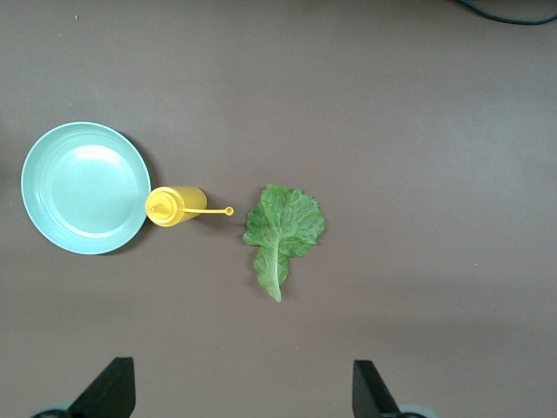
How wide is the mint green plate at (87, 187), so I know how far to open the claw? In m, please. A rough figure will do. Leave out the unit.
0.20
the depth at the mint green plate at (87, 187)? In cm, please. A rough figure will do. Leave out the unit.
58
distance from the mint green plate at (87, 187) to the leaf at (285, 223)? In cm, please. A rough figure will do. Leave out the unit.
31
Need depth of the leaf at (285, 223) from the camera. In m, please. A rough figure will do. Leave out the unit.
0.57
